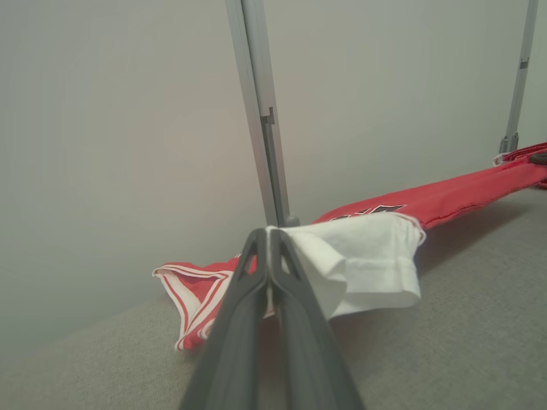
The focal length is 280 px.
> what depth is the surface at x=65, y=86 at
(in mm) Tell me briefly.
Depth: 406 mm.
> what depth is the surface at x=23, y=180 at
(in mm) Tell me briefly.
Depth: 416 mm.
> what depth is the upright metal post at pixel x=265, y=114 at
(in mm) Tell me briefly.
Depth: 592 mm.
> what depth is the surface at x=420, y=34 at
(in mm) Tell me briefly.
Depth: 707 mm.
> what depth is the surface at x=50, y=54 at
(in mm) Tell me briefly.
Depth: 385 mm.
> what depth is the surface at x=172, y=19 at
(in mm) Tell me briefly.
Depth: 448 mm.
